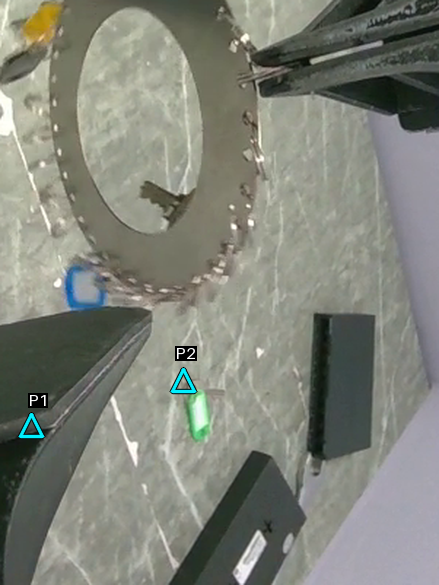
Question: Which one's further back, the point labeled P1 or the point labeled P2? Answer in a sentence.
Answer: When the point labeled P1 and the point labeled P2 are compared by camera distance, the farther is the point labeled P2.

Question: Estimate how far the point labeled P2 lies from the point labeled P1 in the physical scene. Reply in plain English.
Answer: Straight-line distance, the point labeled P1 to the point labeled P2: 52.1 centimeters.

